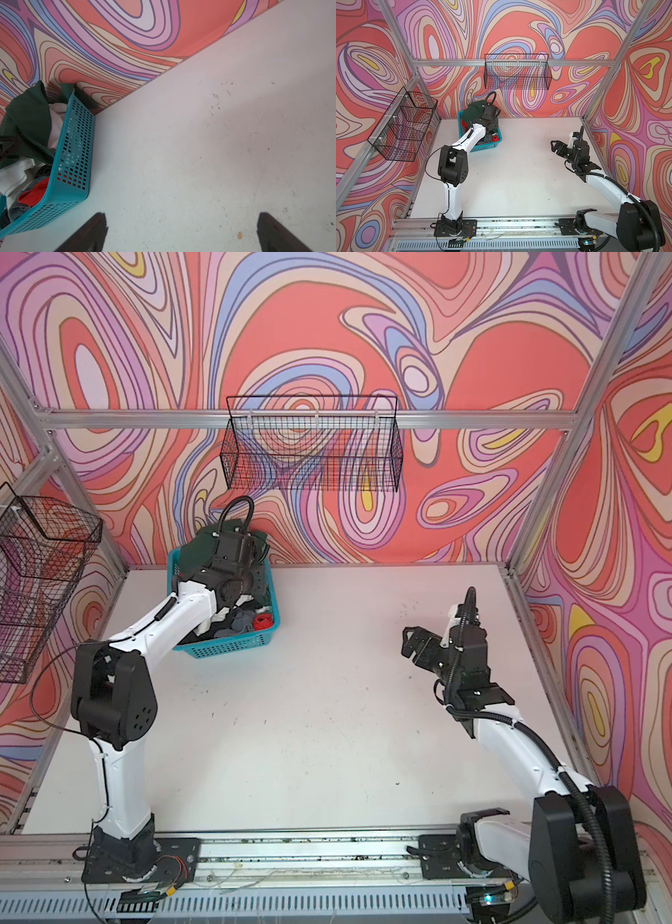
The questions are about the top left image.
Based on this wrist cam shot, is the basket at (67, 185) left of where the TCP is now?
Yes
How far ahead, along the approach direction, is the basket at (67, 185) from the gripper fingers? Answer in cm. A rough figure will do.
That'd be 21 centimetres.
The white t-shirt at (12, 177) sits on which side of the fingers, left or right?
Left, I think.
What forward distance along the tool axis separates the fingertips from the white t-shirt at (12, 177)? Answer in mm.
Close to 211 millimetres.
